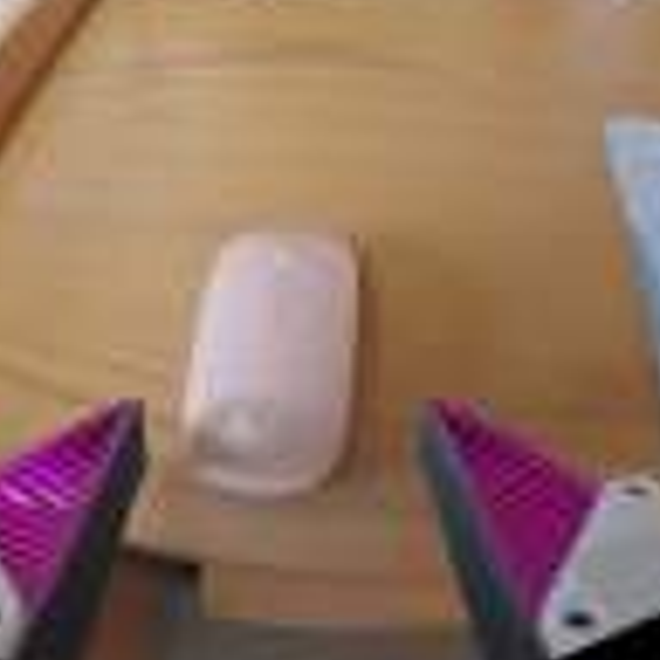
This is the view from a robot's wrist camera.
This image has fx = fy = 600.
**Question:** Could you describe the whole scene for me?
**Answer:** A light pink computer mouse rests on a wood-grained surface, with a gripper's magenta, ribbed fingers reaching in from the bottom corners. Part of a pale grey-white and blue item shows at the right edge. The picture is rather blurry.

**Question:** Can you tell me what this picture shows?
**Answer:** A pale pink computer mouse sits on a wooden surface between the two magenta and dark grey fingers of a gripper.

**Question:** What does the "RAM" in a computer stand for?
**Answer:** Random access memory

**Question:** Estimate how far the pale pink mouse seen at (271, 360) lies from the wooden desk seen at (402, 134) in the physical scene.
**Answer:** approximately 160 mm

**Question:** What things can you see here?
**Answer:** Computer mouse, wooden surface, gripper fingers, pale blue-and-white item

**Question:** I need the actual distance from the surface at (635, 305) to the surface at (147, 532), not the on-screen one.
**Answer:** approximately 229 mm

